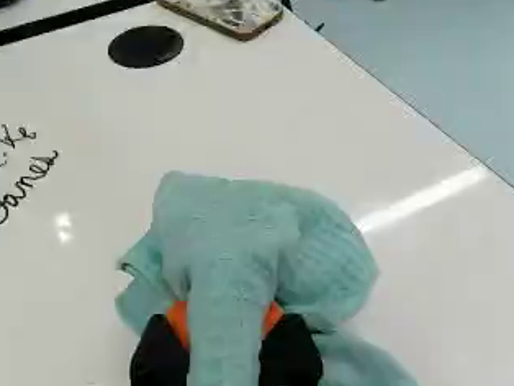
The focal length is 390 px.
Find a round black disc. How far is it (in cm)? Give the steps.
Pixel: (144, 48)
Endpoints: (108, 46), (182, 46)
Size in pixels = 182 - 108 = 74 px
Real size ≈ 8.8 cm
Distance = focal length · real size / size in pixels = 390 · 8.8 / 74 = 46.4 cm
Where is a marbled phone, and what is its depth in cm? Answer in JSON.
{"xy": [220, 7], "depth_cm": 48.7}
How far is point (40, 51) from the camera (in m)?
0.467
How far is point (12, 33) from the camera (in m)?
0.496
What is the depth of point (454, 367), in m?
0.244
